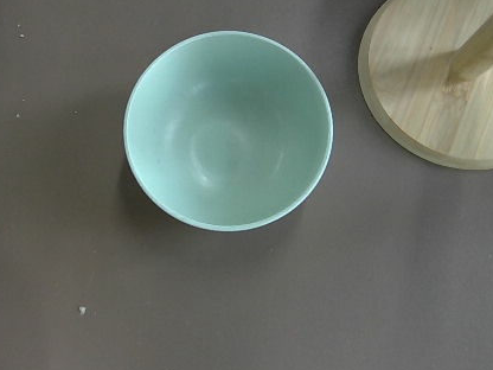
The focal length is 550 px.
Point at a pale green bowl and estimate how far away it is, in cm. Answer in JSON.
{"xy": [228, 119], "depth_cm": 40.3}
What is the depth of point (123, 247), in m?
0.40
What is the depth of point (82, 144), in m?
0.42
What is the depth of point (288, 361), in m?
0.37
